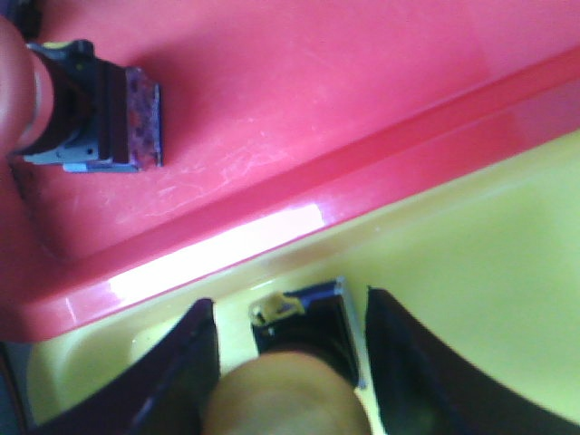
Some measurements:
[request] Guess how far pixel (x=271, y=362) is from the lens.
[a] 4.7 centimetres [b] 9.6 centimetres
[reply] b
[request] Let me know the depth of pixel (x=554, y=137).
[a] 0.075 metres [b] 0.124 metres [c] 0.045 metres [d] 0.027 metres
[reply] b
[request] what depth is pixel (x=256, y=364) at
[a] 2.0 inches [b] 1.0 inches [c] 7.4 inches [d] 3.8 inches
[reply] d
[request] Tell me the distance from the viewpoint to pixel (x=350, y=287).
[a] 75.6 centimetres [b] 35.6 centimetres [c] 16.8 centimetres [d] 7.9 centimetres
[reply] c
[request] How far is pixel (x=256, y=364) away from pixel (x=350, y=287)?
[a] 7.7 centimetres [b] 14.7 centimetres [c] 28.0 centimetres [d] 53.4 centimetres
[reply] a
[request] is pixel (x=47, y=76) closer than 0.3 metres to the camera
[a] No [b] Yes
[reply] b
